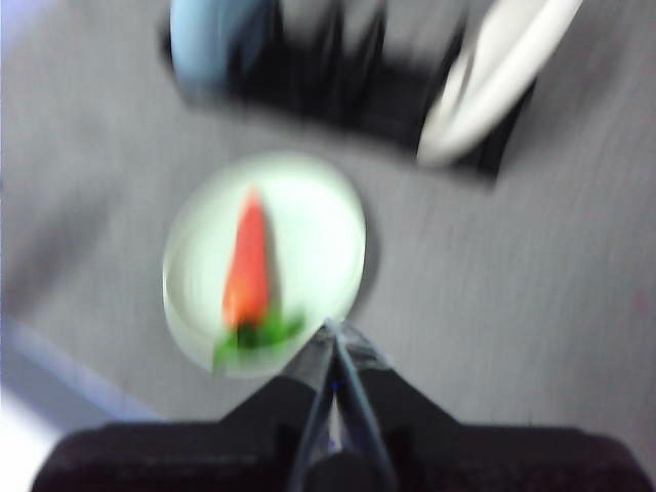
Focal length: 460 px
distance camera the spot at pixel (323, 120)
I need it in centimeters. Depth: 51.0 centimeters.
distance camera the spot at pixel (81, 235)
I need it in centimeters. Depth: 53.0 centimeters.
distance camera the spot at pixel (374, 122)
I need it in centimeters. Depth: 49.9 centimeters.
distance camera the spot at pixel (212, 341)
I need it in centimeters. Depth: 43.1 centimeters.
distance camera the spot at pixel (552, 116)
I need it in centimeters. Depth: 47.5 centimeters.
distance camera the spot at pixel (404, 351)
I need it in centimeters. Depth: 39.3 centimeters.
